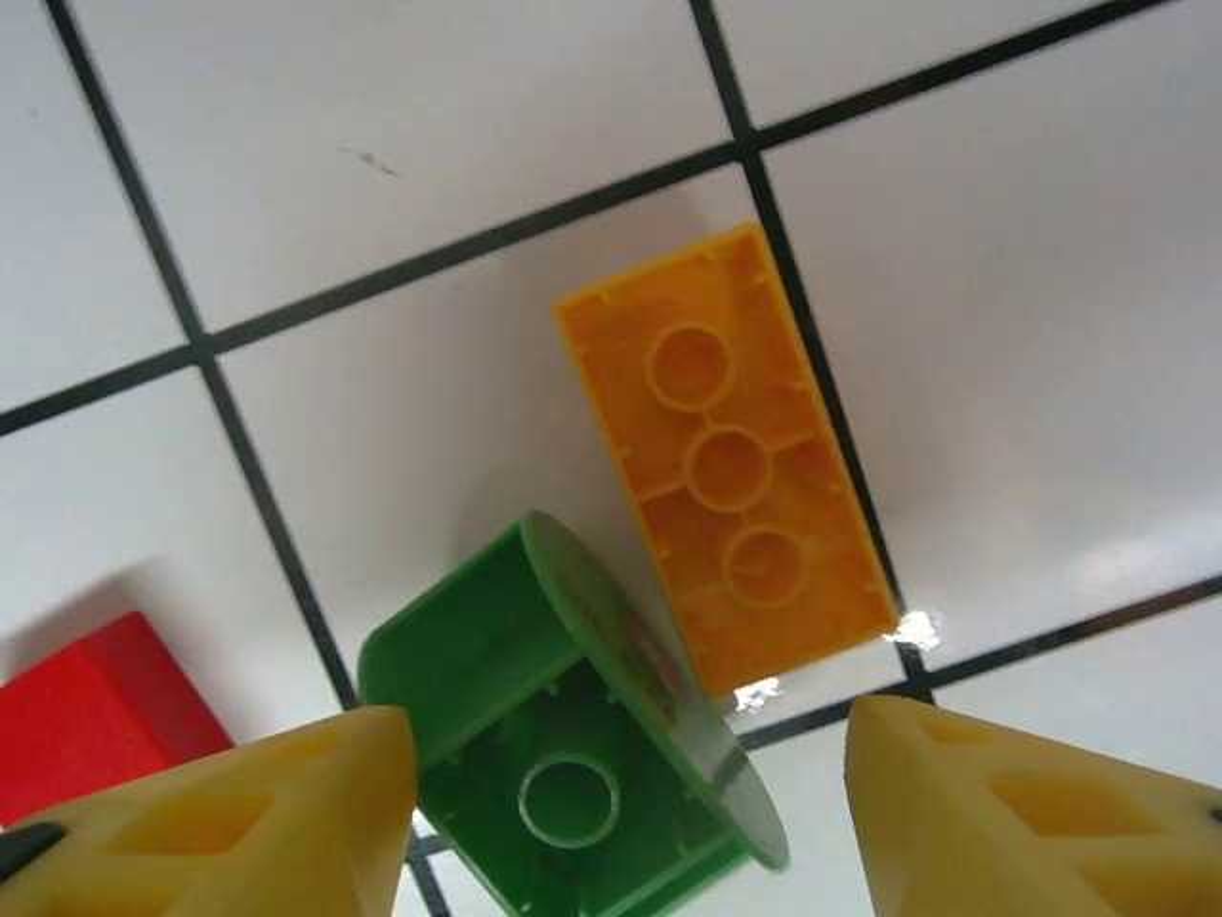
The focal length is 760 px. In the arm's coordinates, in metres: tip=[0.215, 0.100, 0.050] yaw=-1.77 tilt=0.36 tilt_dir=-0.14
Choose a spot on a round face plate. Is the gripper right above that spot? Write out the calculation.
Round face plate: pixel (554, 765)
Spot straight below the gripper: (627, 728)
Error right in the image ~ -0.009 m
Error up in the image ~ -0.005 m
Image right, in the arm's axes = (cos(yaw), sin(yaw)) = (cos(-1.77), sin(-1.77)) = (-0.198, -0.980)
Image up, in the arm's axes = (-sin(yaw), cos(yaw)) = (0.980, -0.198)
Move = error right * image right + error up * image up = -0.009 * (-0.198, -0.980) + (-0.005) * (0.980, -0.198) = (-0.003, 0.010) m
Goal = tip + move = (0.215, 0.100) + (-0.003, 0.010) = (0.212, 0.110) m
Distance to move = sqrt((-0.003)**2 + 0.010**2) = 0.010 m
Lined up (within 0.02 m)? 0.010 < 0.02, so yes
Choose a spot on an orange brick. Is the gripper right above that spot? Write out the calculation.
Orange brick: pixel (726, 461)
Spot straight below the gripper: (627, 728)
Error right in the image ~ 0.015 m
Error up in the image ~ 0.033 m
Image right, in the arm's axes = (cos(yaw), sin(yaw)) = (cos(-1.77), sin(-1.77)) = (-0.198, -0.980)
Image up, in the arm's axes = (-sin(yaw), cos(yaw)) = (0.980, -0.198)
Move = error right * image right + error up * image up = 0.015 * (-0.198, -0.980) + 0.033 * (0.980, -0.198) = (0.029, -0.021) m
Goal = tip + move = (0.215, 0.100) + (0.029, -0.021) = (0.244, 0.079) m
Distance to move = sqrt(0.029**2 + (-0.021)**2) = 0.036 m
Lined up (within 0.02 m)? 0.036 >= 0.02, so no
